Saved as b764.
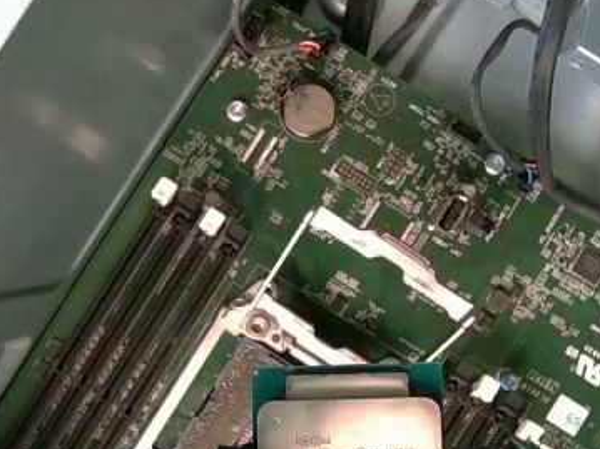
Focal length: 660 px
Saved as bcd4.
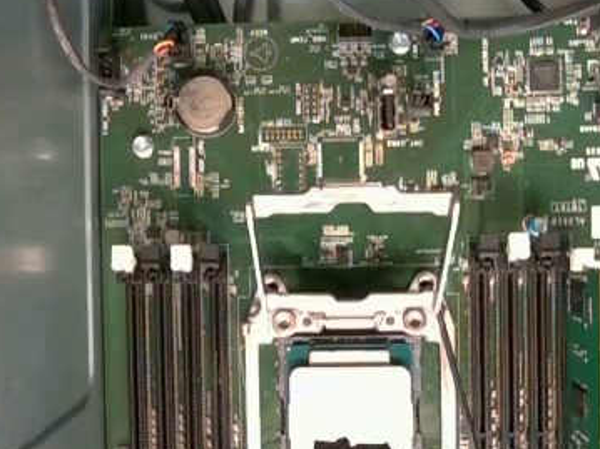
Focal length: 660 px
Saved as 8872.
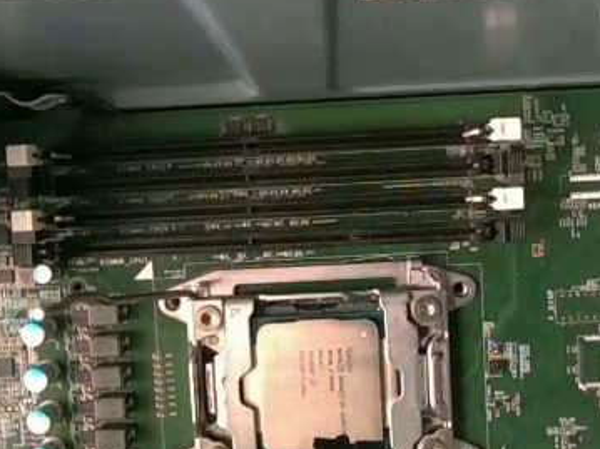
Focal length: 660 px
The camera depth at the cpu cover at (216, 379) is 21.3 cm.
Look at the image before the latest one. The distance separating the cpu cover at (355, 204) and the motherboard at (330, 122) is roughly 3.1 cm.
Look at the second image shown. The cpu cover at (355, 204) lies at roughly 24.2 cm from the camera.
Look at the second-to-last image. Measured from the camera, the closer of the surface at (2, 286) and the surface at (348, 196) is the surface at (2, 286).
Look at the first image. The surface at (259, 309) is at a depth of 24.6 cm.
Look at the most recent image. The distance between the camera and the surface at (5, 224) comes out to 22.0 cm.
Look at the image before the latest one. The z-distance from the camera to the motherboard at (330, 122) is 24.0 cm.
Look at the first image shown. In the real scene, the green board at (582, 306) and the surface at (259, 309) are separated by 12.3 cm, point to point.
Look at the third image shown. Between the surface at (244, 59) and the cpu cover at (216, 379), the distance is 10.7 cm.
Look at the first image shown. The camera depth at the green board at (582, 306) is 25.0 cm.
